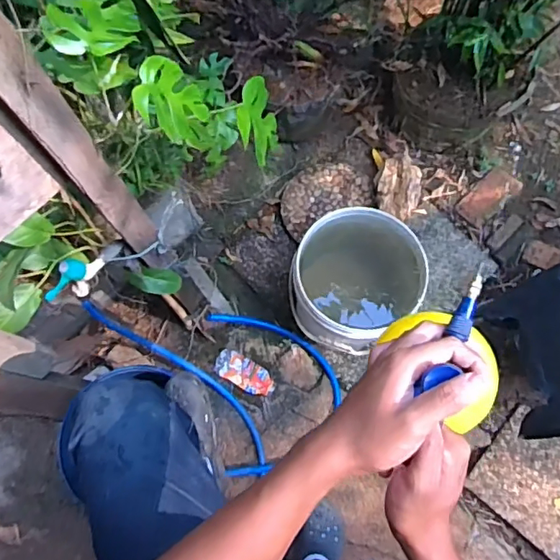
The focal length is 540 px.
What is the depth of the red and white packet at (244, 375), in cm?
147.6
